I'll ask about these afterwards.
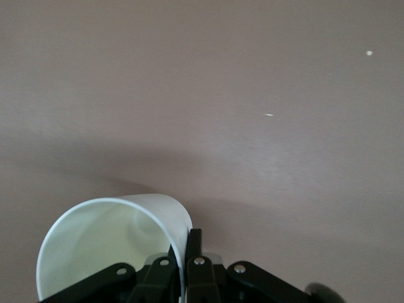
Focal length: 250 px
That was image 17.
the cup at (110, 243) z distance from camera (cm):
18.2
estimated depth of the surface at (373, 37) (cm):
25.8
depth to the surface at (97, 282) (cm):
10.1
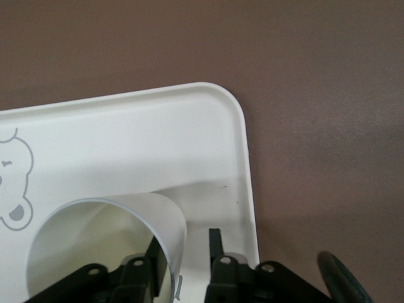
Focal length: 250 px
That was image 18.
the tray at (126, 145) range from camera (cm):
20.1
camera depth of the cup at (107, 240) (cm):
17.7
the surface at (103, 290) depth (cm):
10.5
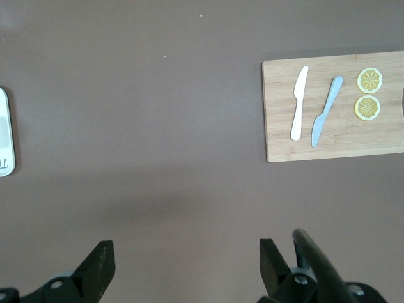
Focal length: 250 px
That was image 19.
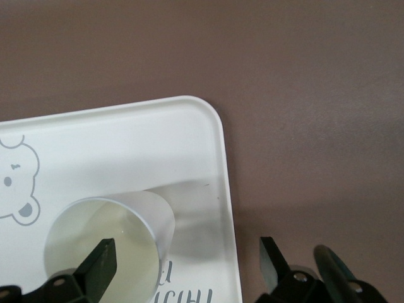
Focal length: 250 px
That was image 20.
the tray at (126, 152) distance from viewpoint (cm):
23.0
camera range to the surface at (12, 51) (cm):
24.3
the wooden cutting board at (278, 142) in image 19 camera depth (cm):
58.9
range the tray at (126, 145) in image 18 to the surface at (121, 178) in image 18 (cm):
2.7
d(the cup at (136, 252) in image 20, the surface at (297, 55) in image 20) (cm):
22.6
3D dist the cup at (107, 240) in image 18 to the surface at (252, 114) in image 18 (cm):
14.4
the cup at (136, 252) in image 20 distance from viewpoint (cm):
21.6
